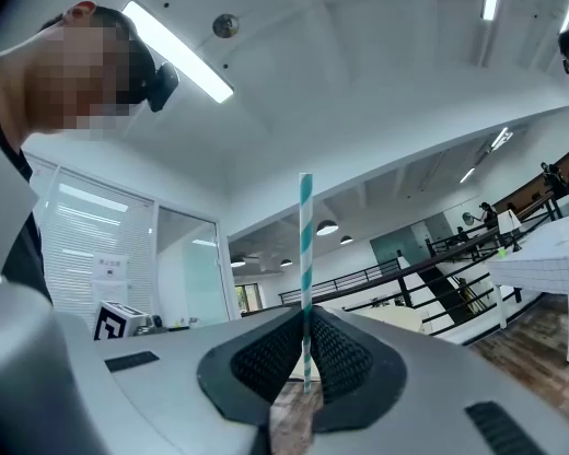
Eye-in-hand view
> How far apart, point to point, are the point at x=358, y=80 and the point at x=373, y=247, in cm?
They're about 645.5 centimetres apart.
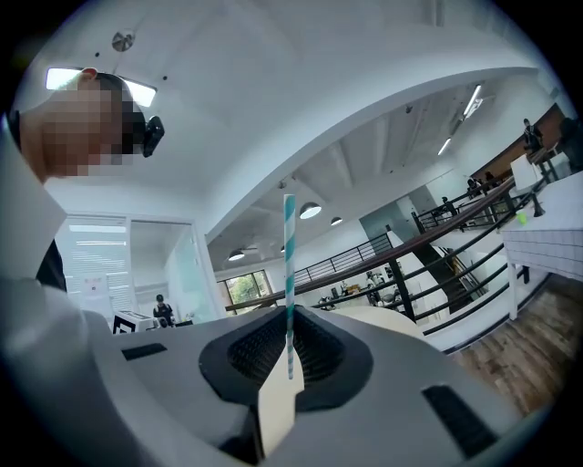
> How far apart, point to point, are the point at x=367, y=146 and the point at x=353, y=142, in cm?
They're about 66.7 centimetres apart.
